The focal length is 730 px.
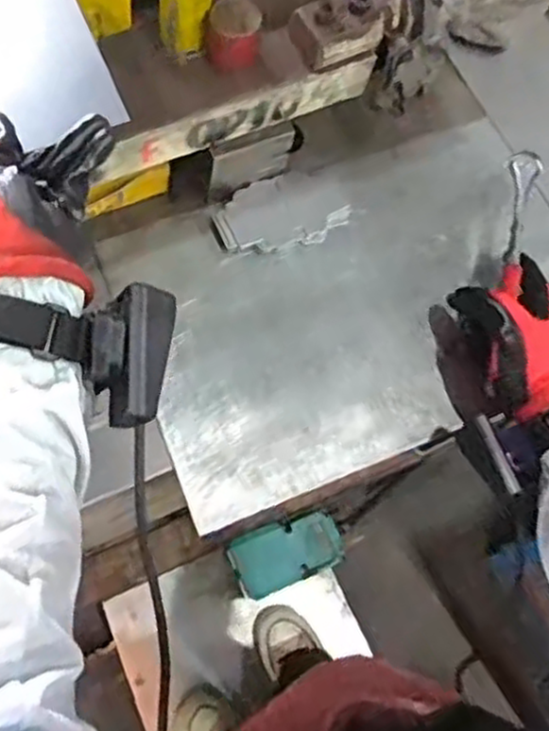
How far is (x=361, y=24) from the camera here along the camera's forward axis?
53.8cm

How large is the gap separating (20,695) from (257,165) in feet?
1.497

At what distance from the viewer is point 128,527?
1.261 metres

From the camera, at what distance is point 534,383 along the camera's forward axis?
0.569 meters

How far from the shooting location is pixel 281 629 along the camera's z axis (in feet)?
4.391

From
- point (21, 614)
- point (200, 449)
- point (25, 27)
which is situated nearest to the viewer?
point (21, 614)

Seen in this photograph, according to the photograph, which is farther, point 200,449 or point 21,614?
point 200,449

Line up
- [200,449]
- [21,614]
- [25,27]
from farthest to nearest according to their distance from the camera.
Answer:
1. [200,449]
2. [25,27]
3. [21,614]

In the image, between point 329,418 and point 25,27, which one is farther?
point 329,418

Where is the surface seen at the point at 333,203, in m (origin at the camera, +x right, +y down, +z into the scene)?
(0.051, -0.154, 0.673)

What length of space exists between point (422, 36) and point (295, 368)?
1.261 feet

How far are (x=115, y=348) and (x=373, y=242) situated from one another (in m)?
0.377

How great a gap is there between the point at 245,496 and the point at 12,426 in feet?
0.958

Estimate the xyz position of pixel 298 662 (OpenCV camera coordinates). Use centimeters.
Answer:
(2.6, 47.5, 132.5)

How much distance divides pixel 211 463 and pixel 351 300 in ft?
0.615

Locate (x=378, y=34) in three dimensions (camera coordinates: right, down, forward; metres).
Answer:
(0.079, -0.260, 0.551)

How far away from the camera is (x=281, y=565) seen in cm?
131.4

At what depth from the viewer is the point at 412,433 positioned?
0.626m

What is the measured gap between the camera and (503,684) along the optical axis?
1634mm

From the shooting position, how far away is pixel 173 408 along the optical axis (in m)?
0.601

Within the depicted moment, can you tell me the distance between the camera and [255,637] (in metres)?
1.347

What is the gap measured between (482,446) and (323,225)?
9.01 inches

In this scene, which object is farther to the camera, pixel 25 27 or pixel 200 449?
pixel 200 449
